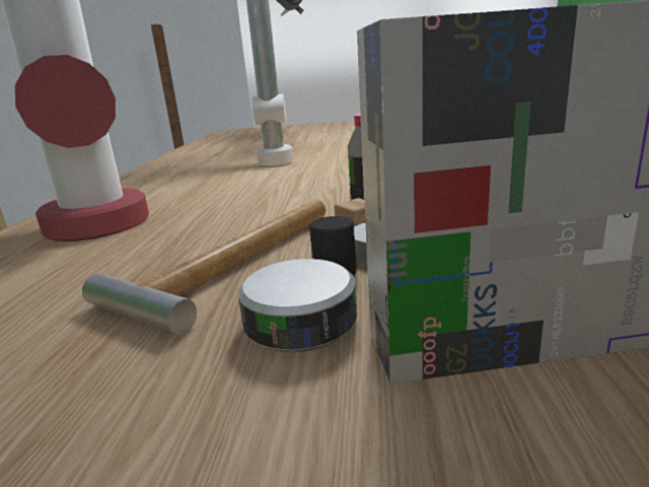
### Tell me the distance from the camera to the spot at pixel x=445, y=197. No need to be exact. Spell it out.
nine inches

### Camera-to-spot at pixel x=52, y=220 range? No need to be exact. Spell it out.
twenty-two inches

### Estimate depth: the cylinder seen at x=334, y=241. No need to be exact. Spell it out.
fifteen inches

### Depth of the box seen at x=506, y=186 from the viewer? No need to be exact. Spell it out.
nine inches

### What's the range from the camera to the can seen at x=298, y=304? No need to be exact. Spell it out.
twelve inches

### please estimate depth for the spot at pixel x=372, y=300
No need to be exact. Spell it out.
twelve inches

